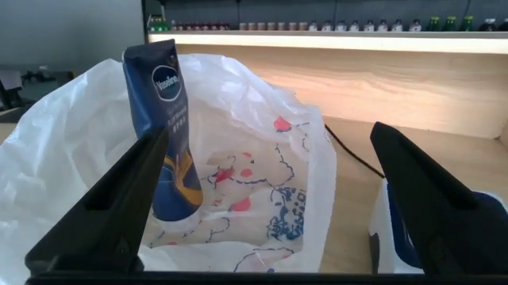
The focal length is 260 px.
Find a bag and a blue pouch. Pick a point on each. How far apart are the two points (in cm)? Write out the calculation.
Bag: at (263, 153), depth ≈ 37.5 cm
Blue pouch: at (155, 86), depth ≈ 21.4 cm
Gap in the image plane ≈ 11.4 cm
Depth gap = 37.5 - 21.4 = 16.1 cm
Straight-line distance = √(gap in the image plane² + depth gap²) = √(11.4² + 16.1²) = 19.7 cm
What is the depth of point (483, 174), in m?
0.362
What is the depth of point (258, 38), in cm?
46.5
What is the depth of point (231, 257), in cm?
23.8
